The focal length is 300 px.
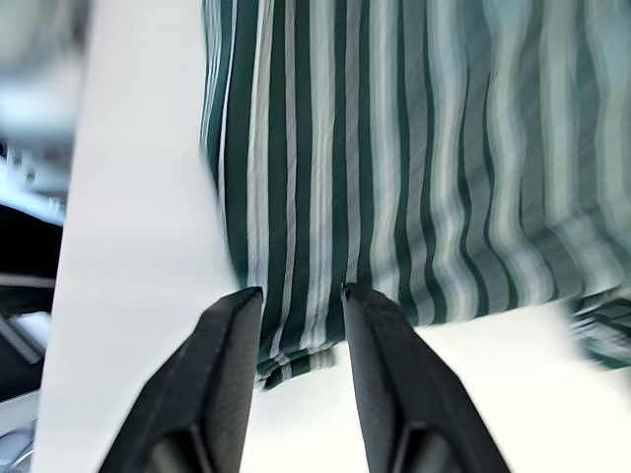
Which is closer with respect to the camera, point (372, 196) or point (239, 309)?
point (239, 309)

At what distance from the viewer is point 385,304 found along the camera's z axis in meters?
0.08

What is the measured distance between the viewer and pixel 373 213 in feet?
0.46

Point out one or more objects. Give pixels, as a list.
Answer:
- green shirt [413,159]
- white table [138,196]

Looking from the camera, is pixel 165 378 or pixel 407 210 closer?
pixel 165 378

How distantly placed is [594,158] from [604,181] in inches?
0.48

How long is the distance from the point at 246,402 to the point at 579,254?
0.526ft

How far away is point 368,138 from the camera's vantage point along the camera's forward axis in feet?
0.47

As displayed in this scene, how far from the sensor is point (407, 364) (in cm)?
6.1

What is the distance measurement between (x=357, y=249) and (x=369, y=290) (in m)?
0.05

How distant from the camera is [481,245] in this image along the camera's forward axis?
138 mm

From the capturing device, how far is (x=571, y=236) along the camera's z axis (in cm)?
14.2

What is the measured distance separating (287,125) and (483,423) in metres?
0.13

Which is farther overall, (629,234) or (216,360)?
(629,234)

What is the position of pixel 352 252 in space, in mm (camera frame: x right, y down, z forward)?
(17, -1, 131)

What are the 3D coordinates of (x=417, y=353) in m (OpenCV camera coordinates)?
(0.022, 0.021, 0.063)

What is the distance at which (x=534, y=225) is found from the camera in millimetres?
143

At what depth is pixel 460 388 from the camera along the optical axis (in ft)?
0.19
